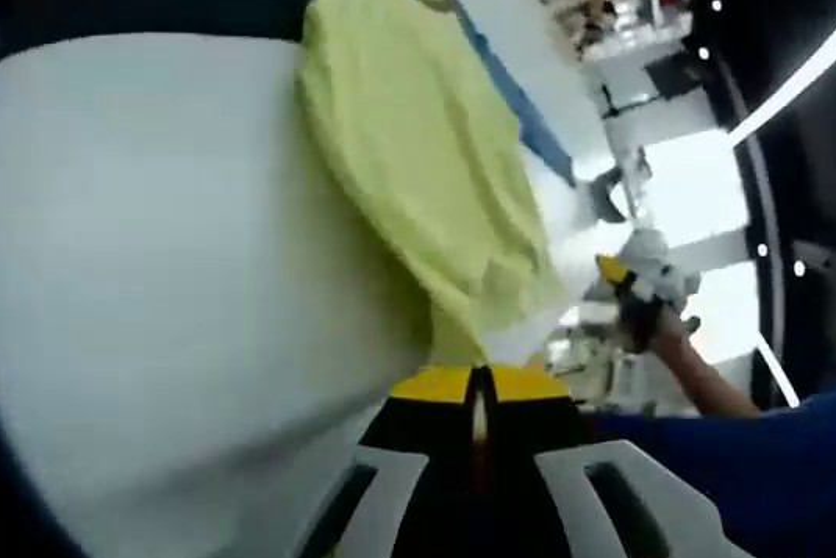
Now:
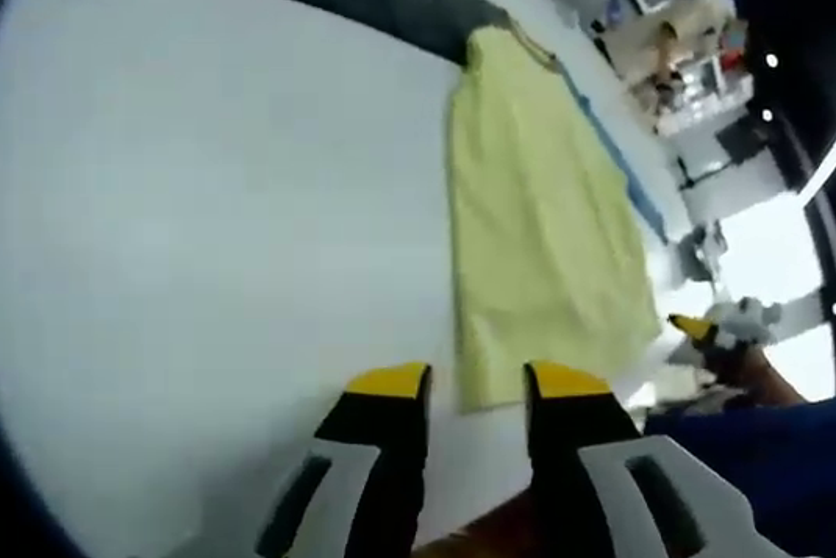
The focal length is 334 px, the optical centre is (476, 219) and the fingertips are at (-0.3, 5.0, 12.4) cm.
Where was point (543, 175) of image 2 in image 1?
[409, 131]
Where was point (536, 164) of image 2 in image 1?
[401, 119]
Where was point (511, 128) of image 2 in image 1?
[372, 83]
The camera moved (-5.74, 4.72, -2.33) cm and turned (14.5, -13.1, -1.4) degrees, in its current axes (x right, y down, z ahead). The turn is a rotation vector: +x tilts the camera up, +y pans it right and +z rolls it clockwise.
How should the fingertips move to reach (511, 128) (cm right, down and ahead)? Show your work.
Match in image 1: (372, 83)
Lens distortion: too large to triangulate
Depth ≈ 25.0 cm
Right of the camera ≈ 2.7 cm
Down from the camera ≈ -7.0 cm
Offset = (right, down, depth) − fingertips = (2.7, -7.0, 25.0) − (-0.3, 5.0, 12.4) = (3.0, -12.0, 12.6) cm
Between the fingers? no
